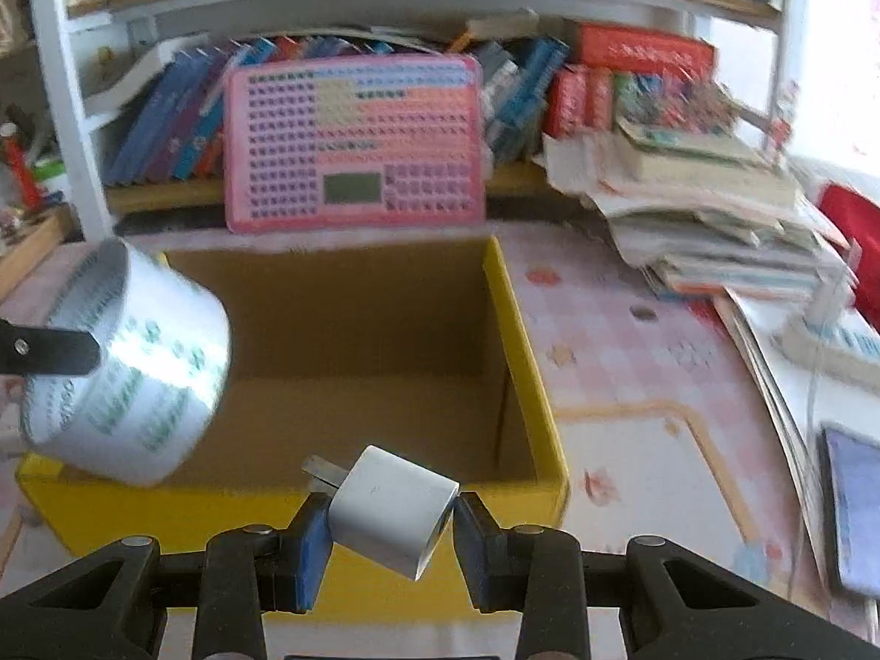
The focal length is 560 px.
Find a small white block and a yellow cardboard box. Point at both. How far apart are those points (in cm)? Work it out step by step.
Small white block: at (390, 510), depth ≈ 12.6 cm
Yellow cardboard box: at (401, 350), depth ≈ 41.7 cm
Offset in the image plane ≈ 5.0 cm
Depth offset = 41.7 - 12.6 = 29.1 cm
Straight-line distance = √(offset in the image plane² + depth offset²) = √(5.0² + 29.1²) = 29.5 cm
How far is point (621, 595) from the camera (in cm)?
7.9
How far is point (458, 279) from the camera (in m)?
0.38
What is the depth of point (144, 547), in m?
0.08
